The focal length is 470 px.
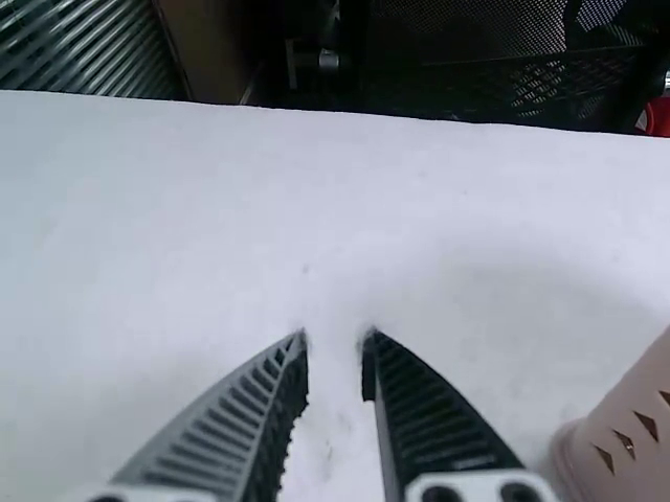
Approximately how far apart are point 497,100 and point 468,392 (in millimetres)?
464

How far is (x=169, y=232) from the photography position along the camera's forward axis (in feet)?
0.922

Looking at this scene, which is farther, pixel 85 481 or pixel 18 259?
pixel 18 259

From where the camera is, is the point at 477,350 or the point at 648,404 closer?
the point at 648,404

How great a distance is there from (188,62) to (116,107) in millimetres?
542

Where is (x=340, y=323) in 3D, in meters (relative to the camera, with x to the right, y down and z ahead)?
(0.008, 0.040, 0.242)

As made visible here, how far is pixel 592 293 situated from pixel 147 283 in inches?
9.33

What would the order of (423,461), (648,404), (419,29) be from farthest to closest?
(419,29) → (648,404) → (423,461)

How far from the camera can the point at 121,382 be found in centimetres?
22.5

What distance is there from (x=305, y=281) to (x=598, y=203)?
0.603 feet

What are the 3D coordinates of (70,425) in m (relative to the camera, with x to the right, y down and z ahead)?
(-0.113, 0.080, 0.213)

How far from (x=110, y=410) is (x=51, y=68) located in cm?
56.5

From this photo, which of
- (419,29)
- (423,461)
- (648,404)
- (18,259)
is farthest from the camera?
(419,29)

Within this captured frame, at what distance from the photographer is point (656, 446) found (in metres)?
0.146

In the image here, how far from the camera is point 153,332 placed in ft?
0.791

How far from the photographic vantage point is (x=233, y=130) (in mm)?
336

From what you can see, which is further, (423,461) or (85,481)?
(85,481)

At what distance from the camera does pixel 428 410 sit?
0.335 ft

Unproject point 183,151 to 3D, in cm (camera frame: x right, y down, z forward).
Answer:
(-9.5, -6.4, 32.4)

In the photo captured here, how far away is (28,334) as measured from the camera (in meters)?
0.242

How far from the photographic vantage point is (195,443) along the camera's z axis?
3.62 inches

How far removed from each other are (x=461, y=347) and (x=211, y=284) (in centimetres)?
13.3

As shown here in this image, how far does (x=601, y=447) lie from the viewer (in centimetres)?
17.3
